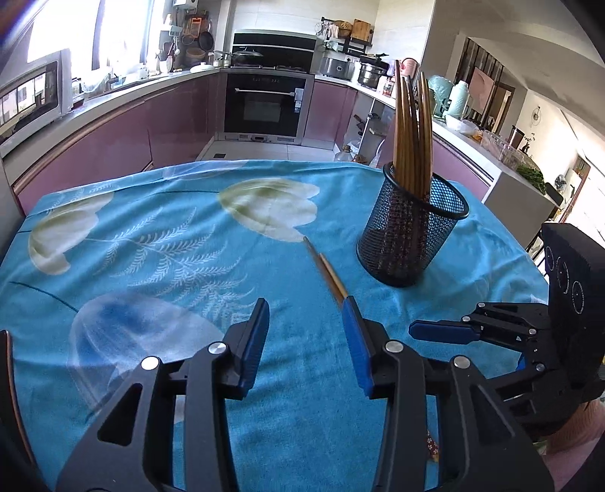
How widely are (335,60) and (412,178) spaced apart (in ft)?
8.073

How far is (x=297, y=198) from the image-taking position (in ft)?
1.001

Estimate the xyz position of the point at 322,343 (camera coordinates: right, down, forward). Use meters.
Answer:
(0.014, 0.078, 0.171)

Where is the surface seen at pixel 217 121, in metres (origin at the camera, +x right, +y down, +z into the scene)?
(-0.894, -1.259, 2.032)

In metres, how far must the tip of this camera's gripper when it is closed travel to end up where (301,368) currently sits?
0.060

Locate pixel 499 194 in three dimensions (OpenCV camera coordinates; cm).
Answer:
(64.4, -16.4, 55.6)

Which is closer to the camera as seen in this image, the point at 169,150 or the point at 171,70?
the point at 169,150

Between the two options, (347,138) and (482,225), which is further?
(347,138)

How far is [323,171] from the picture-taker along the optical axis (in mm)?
366

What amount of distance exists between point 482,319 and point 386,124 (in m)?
1.557

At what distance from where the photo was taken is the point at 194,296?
0.177 metres

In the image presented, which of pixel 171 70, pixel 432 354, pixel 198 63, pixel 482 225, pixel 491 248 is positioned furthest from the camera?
pixel 198 63

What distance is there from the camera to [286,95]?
194.1 centimetres

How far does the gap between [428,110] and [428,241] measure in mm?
146

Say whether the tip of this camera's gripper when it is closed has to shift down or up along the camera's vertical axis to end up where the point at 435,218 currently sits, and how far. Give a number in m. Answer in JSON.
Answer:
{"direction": "up", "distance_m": 0.055}

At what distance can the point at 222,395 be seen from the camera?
0.063 meters

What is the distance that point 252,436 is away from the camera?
0.110 metres

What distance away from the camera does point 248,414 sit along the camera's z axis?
12.1 cm

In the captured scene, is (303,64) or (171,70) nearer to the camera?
(171,70)

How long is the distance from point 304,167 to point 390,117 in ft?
4.220

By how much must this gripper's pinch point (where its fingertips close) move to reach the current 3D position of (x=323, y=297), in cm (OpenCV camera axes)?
(1.6, 1.2, 7.2)

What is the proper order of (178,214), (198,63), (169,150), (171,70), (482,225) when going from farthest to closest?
(198,63), (171,70), (169,150), (482,225), (178,214)

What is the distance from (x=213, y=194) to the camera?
0.910ft

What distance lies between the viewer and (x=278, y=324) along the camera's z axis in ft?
0.579

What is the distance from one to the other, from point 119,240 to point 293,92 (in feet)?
7.468

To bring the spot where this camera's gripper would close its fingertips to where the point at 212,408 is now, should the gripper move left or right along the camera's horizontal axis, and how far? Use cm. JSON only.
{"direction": "left", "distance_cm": 2.6}

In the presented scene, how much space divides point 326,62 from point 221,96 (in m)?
1.139
